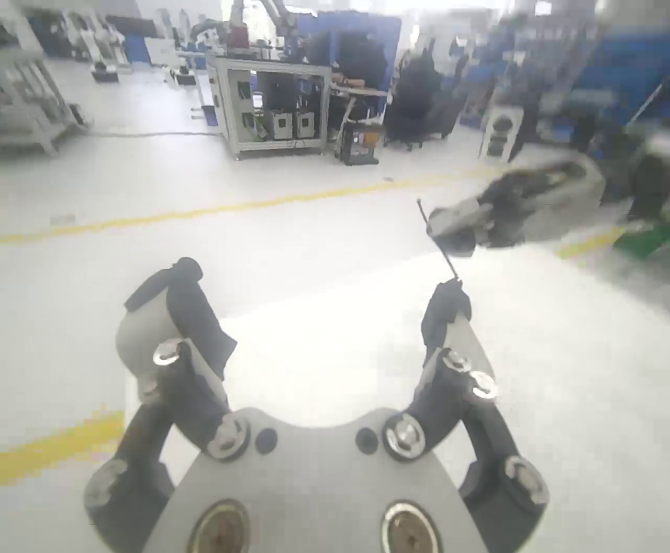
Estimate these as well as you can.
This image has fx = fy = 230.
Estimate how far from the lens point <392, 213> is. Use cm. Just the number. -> 213.8
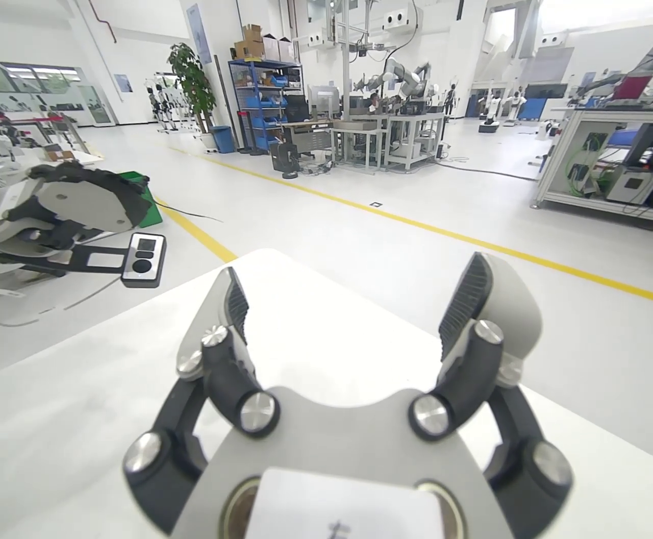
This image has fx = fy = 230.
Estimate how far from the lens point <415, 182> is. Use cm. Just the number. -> 332.8
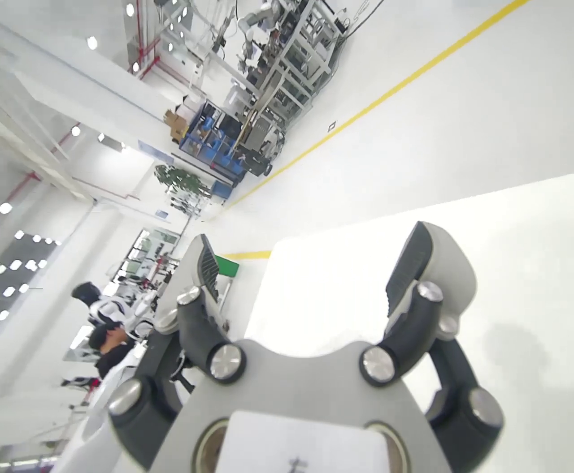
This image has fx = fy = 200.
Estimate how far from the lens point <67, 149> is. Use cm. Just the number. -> 481.1
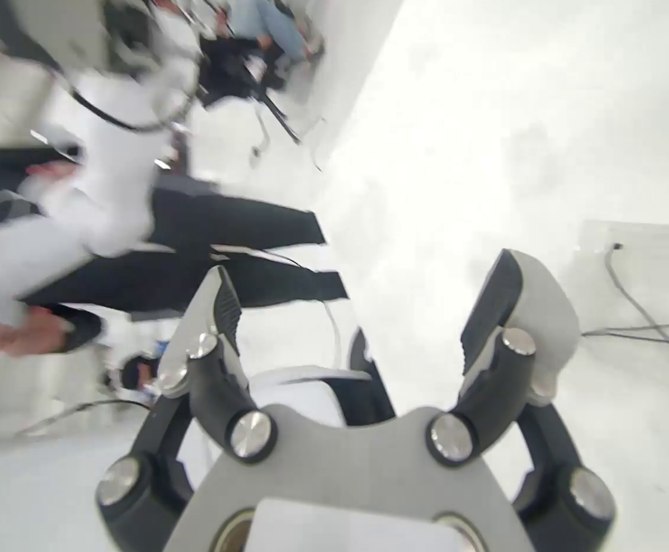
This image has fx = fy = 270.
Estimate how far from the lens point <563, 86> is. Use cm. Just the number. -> 19.0
